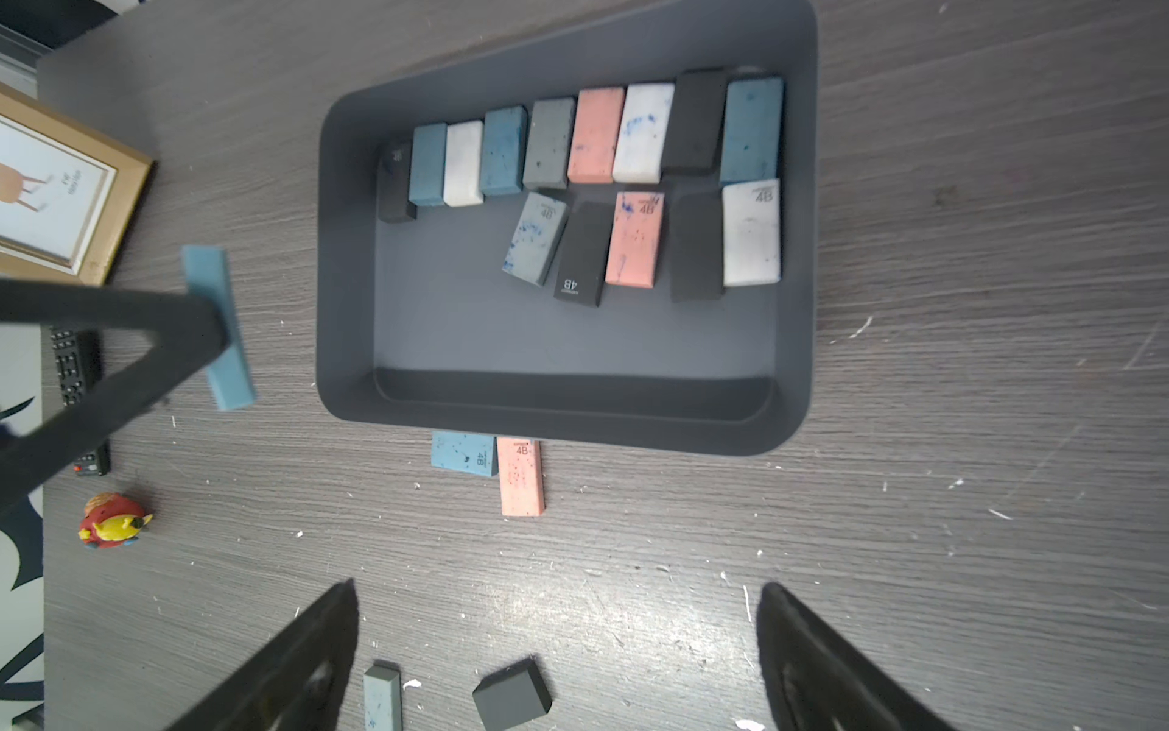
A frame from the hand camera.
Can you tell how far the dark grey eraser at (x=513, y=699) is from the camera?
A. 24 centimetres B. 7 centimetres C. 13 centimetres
A
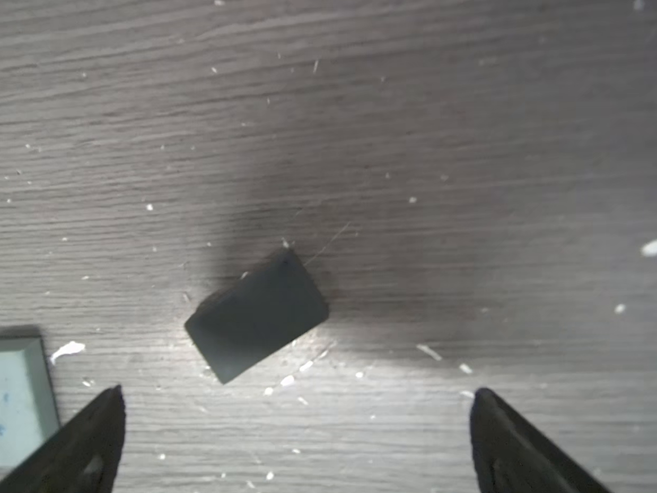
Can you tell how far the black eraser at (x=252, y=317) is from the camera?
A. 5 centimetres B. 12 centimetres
B
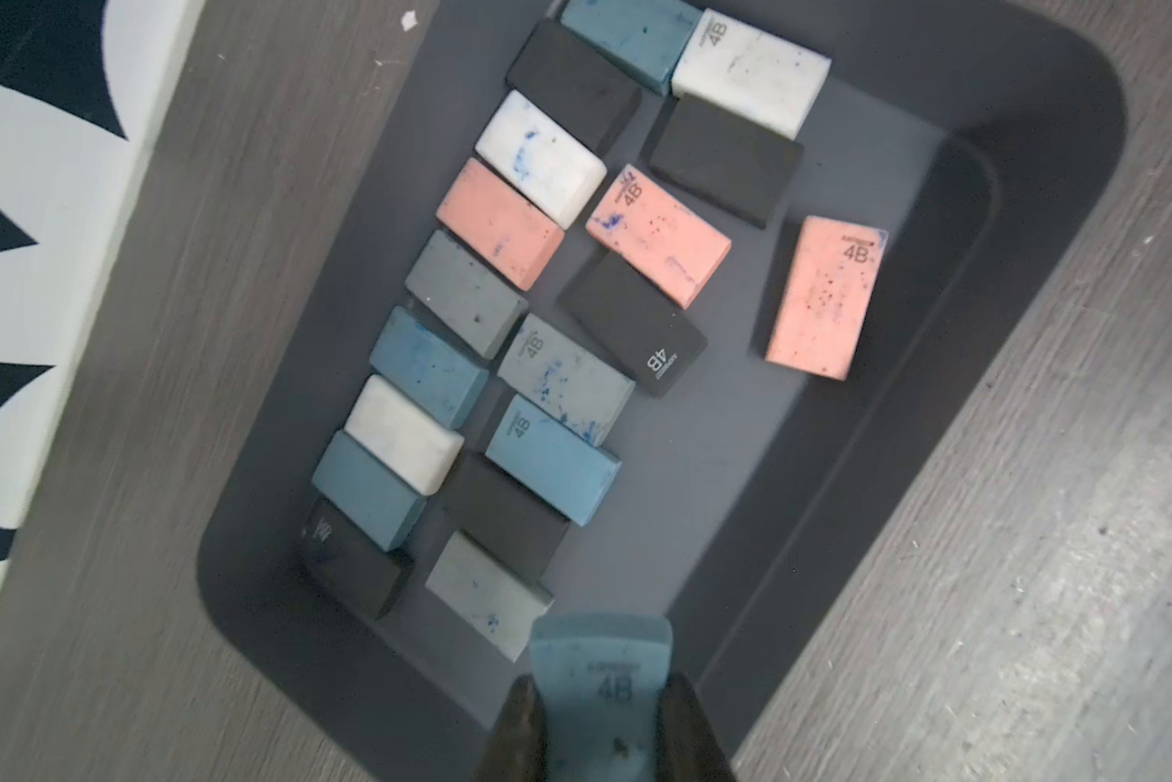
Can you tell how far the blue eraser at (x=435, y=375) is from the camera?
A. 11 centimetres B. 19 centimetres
B
